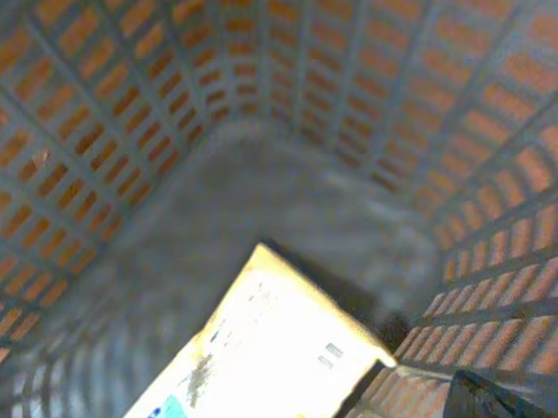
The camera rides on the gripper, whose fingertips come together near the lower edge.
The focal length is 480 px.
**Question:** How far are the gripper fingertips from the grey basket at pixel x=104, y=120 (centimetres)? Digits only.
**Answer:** 25.8

